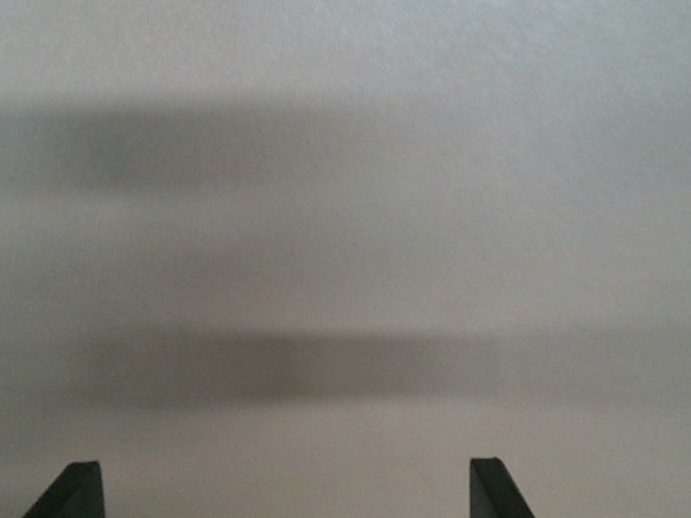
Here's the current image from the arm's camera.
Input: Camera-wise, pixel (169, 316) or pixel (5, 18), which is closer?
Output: pixel (5, 18)
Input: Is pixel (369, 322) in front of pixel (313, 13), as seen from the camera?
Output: no
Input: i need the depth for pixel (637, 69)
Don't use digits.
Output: one hundred ninety-five millimetres
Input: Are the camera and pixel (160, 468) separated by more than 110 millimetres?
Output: yes
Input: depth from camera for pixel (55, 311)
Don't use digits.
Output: two hundred twenty millimetres
